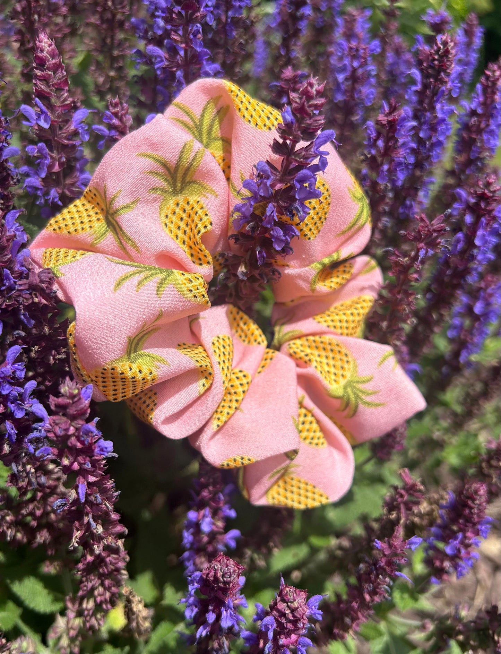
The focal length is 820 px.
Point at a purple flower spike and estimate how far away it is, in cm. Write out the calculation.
Location: (207, 521)
Opposite edges: (199, 569), (216, 469)
Size in the image = sqrt((216 - 199)^2 + (569 - 469)^2) = 101 px
True size: about 3.3 cm
Depth = focal length * true size / size in the image = 820 * 3.3 / 101 = 26.8 cm
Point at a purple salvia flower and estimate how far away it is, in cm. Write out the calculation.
Location: (87, 507)
Opposite edges: (69, 380), (101, 625)
Size in the image = sqrt((101 - 69)^2 + (625 - 380)^2) = 247 px
True size: about 6.7 cm
Depth = focal length * true size / size in the image = 820 * 6.7 / 247 = 22.2 cm
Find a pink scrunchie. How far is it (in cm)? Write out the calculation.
Location: (221, 347)
Opposite edges: (120, 141), (345, 491)
Size in the image = sqrt((345 - 120)^2 + (491 - 141)^2) = 416 px
True size: about 12.4 cm
Depth = focal length * true size / size in the image = 820 * 12.4 / 416 = 24.4 cm
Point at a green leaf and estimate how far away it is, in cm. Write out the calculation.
Location: (36, 595)
Opposite edges: (8, 581), (60, 609)
Size in the image = sqrt((60 - 8)^2 + (609 - 581)^2) = 59 px
True size: about 2.0 cm
Depth = focal length * true size / size in the image = 820 * 2.0 / 59 = 27.8 cm
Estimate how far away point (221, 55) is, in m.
0.297
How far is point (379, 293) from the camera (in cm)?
27.8
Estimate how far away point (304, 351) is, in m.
0.262
